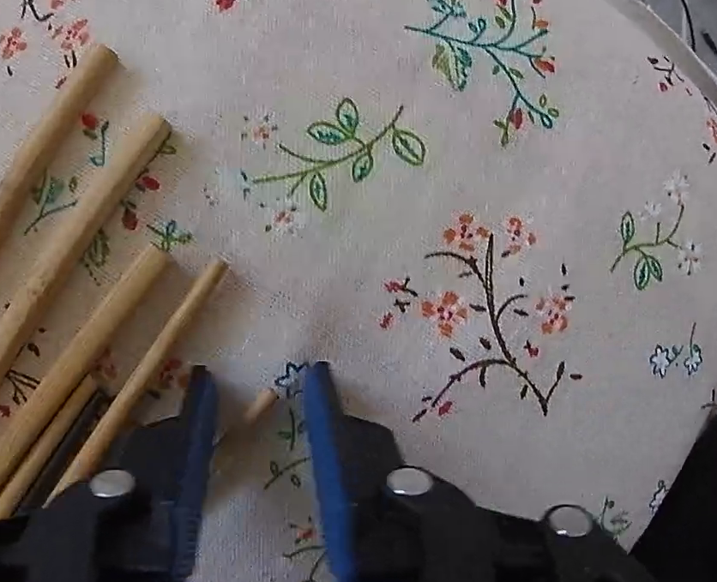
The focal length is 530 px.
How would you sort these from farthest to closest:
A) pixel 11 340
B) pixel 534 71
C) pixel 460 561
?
pixel 534 71
pixel 11 340
pixel 460 561

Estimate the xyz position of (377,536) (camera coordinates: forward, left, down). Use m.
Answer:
(0.077, -0.004, 0.038)

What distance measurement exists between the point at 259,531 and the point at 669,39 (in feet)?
0.701

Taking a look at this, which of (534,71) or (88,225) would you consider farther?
(534,71)

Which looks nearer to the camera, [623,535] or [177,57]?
[177,57]

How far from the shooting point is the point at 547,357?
13.4cm

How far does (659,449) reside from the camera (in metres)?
0.141

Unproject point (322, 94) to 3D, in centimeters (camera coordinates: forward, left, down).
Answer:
(12.5, 0.8, -4.8)

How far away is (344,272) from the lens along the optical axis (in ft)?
0.413

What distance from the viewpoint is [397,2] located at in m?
0.127

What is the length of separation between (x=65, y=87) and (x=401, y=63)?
0.087 m

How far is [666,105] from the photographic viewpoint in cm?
14.0

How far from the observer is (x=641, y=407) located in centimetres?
13.9

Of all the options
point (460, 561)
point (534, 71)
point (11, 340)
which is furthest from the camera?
point (534, 71)

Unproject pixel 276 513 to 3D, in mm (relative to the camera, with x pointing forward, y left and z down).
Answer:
(124, 19, 56)

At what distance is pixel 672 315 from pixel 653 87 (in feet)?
0.226

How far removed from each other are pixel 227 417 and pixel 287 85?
8.3 centimetres

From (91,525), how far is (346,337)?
0.244ft

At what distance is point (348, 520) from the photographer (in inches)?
3.03

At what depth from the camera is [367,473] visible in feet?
0.289

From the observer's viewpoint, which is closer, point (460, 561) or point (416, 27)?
point (460, 561)

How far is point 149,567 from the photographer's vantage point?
0.064m

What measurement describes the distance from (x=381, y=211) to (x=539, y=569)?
8.7cm
